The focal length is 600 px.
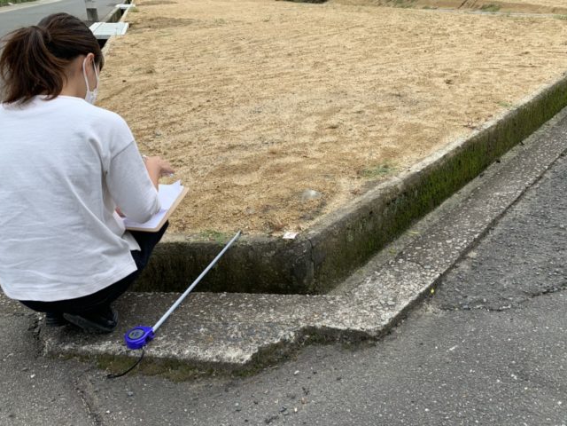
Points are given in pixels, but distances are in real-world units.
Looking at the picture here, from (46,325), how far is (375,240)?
61.5 inches

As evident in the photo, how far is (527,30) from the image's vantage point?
7751 mm

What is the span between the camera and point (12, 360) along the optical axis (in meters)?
2.39

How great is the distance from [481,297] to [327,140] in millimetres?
1659

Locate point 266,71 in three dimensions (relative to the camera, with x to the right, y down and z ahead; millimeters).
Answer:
(-175, -1436, 6087)

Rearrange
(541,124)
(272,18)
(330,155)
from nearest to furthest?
(330,155) < (541,124) < (272,18)

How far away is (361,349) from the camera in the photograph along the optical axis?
2.33 meters

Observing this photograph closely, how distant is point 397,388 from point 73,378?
3.91 feet

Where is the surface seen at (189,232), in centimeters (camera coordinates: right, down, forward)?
(-44, 9, 280)

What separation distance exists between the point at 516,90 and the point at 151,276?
11.3 feet

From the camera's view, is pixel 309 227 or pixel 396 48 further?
pixel 396 48

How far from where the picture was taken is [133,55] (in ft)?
25.1

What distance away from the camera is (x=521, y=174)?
12.8ft

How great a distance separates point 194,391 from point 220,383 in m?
0.10

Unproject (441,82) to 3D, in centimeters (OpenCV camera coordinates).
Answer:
(136, -112, 516)

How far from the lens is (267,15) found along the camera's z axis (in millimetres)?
10893

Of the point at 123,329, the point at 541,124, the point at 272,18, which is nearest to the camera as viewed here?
the point at 123,329

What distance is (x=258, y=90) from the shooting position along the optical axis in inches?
209

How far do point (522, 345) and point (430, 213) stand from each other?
1227 mm

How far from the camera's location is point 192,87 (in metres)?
5.69

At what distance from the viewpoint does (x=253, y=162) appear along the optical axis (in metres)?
3.62

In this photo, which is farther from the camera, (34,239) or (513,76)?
(513,76)

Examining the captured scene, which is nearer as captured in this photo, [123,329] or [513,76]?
[123,329]
